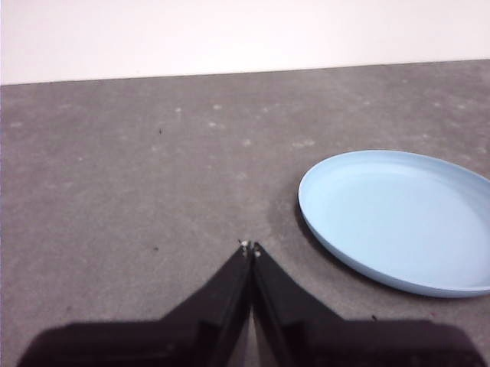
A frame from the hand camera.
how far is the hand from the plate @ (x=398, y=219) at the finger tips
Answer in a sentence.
Right now, the plate @ (x=398, y=219) is 25.1 cm from the gripper tips.

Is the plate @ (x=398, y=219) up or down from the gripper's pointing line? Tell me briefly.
Shift down.

